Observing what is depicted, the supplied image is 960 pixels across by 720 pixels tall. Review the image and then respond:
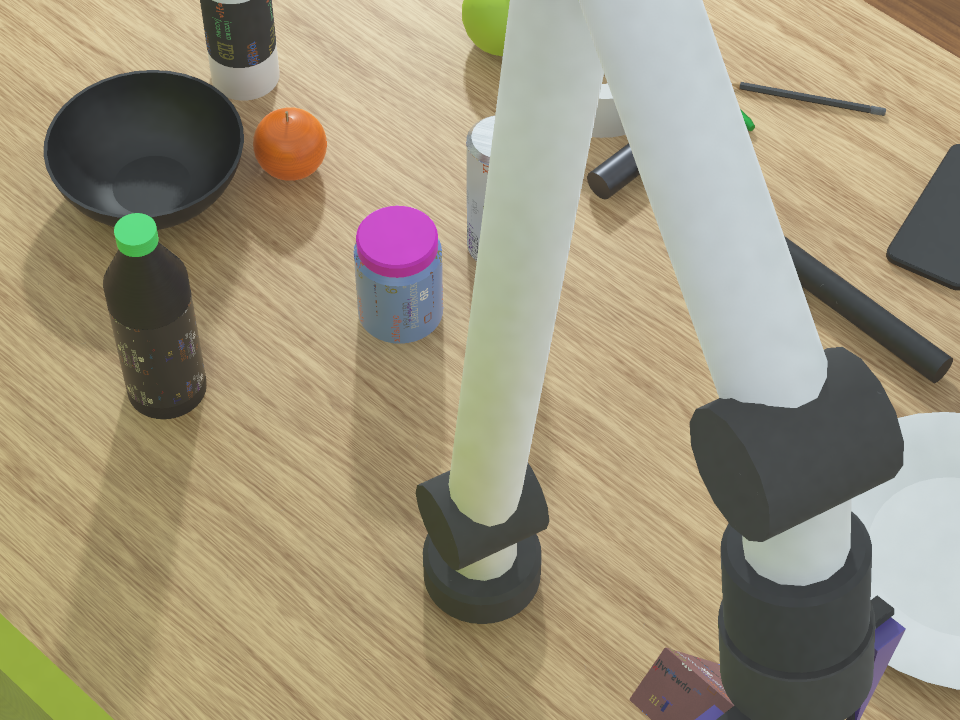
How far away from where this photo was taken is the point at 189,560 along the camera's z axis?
158.0cm

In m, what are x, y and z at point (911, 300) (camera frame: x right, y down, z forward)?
(0.349, -0.048, 1.726)

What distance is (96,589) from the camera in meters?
1.565

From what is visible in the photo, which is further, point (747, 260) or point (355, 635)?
point (355, 635)

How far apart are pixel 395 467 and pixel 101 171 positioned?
390mm

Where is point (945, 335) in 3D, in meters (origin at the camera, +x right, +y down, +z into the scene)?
(0.372, -0.020, 1.704)

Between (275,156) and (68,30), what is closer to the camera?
(275,156)

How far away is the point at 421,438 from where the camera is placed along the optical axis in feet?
5.397

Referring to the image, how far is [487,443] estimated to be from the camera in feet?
4.459

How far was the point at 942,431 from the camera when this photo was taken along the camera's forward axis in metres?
1.631

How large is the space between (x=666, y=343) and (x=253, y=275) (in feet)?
1.117

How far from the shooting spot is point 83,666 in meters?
1.527

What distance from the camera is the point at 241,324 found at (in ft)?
5.614

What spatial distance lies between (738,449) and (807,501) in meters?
0.039

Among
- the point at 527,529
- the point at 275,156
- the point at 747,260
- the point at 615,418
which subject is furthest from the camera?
the point at 275,156

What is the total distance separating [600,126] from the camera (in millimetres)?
1820

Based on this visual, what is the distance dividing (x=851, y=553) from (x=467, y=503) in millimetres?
479
